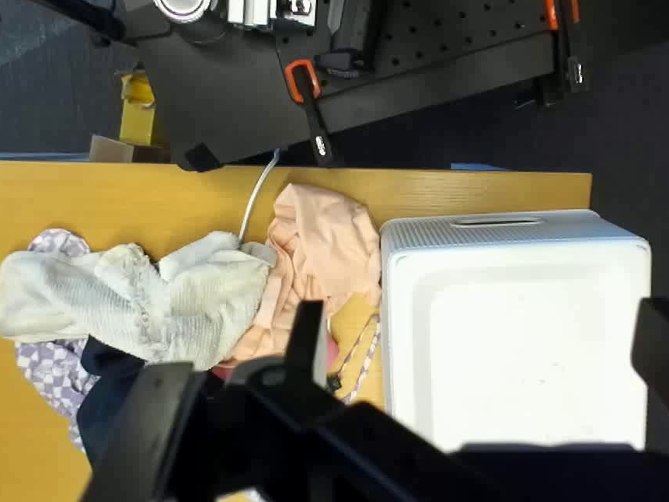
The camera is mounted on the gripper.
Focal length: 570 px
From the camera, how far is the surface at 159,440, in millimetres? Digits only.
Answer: 95
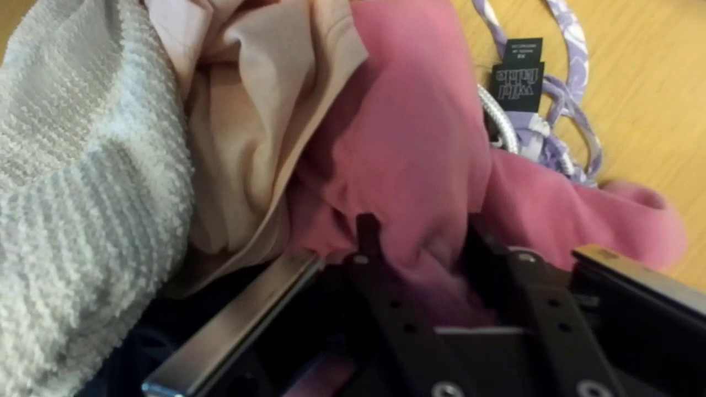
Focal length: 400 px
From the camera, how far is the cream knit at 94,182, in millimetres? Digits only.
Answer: 127
